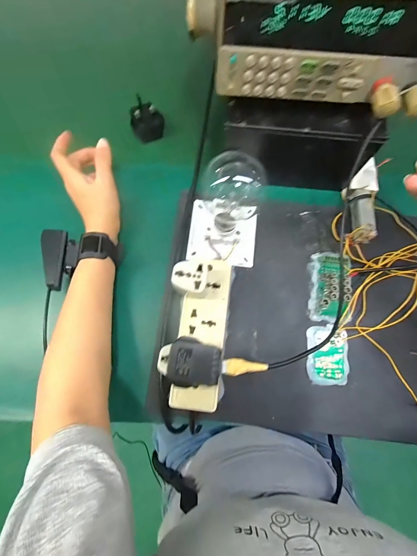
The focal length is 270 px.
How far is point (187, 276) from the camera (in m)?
0.295
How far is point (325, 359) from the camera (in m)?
0.329
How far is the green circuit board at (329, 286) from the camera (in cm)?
34.8
